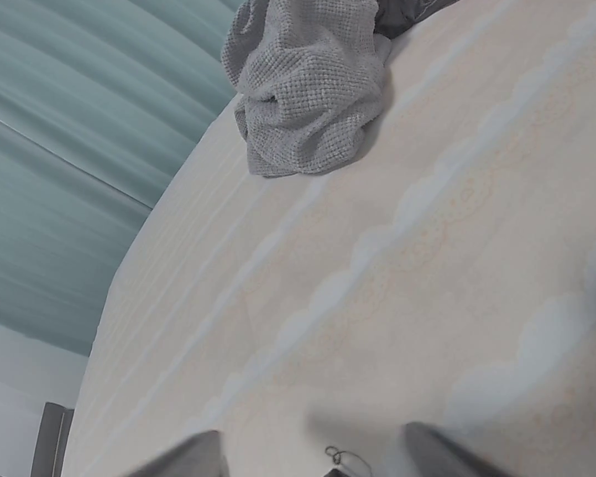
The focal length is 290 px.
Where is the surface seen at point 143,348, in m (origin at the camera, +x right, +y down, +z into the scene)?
(-0.200, 0.134, 0.322)

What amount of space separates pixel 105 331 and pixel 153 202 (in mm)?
900

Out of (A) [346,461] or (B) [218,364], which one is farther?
(B) [218,364]

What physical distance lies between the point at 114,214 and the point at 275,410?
1.705 metres

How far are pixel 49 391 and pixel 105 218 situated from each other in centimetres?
145.5

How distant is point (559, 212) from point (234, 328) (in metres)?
0.181

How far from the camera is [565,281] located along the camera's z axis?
0.211 feet

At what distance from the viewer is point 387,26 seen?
0.756ft

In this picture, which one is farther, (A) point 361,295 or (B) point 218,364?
(B) point 218,364

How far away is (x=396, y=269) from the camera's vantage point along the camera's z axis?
0.369 ft

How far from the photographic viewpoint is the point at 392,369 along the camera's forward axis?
0.091m

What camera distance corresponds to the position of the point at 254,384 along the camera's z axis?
0.139 m

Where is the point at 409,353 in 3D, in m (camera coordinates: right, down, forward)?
(0.039, 0.039, 0.089)

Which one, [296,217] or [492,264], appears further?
[296,217]

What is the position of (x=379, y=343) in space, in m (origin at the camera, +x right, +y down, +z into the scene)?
(0.031, 0.039, 0.100)

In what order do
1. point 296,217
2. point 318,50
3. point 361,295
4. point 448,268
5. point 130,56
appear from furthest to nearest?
1. point 130,56
2. point 296,217
3. point 318,50
4. point 361,295
5. point 448,268

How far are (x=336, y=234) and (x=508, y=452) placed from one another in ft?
0.398

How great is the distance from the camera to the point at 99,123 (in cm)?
120.6

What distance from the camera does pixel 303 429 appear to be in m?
0.102

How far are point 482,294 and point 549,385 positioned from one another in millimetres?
35

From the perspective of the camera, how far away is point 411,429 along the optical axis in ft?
0.238

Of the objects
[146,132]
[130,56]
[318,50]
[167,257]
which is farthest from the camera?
[146,132]

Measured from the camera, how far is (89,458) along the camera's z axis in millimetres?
344
